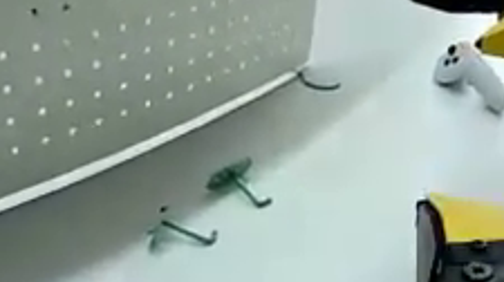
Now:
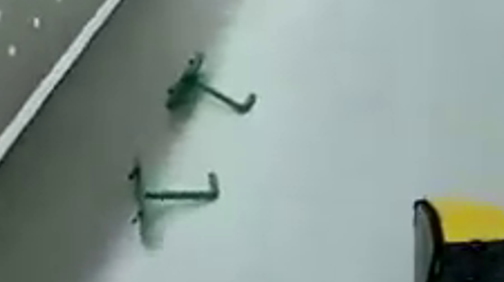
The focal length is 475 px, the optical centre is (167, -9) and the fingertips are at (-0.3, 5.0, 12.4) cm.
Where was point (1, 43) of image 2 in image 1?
[92, 113]
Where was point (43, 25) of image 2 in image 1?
[128, 117]
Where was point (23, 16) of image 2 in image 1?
[115, 104]
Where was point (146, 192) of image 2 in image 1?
[165, 222]
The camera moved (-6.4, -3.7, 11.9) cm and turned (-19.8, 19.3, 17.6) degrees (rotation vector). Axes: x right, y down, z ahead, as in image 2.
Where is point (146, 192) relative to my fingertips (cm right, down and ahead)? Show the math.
Match in image 1: (165, 222)
Lens distortion: too large to triangulate
Estimated depth ≈ 22.2 cm
Right of the camera ≈ -1.0 cm
Down from the camera ≈ 10.0 cm
From the fingertips = (right, down, depth) − fingertips = (-1.0, 10.0, 22.2) − (-0.3, 5.0, 12.4) = (-0.7, 5.0, 9.8) cm
Is that point where the fingertips would close? no
